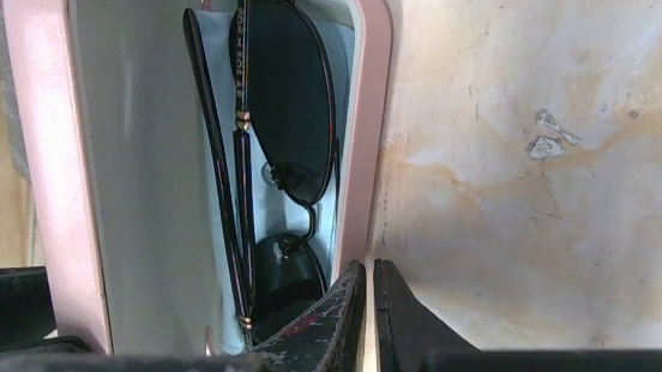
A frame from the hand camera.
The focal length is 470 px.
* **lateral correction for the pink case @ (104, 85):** Left.
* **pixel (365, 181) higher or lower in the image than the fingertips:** Higher.
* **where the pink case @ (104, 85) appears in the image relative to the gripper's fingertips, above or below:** Above.
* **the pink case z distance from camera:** 11.0 centimeters.
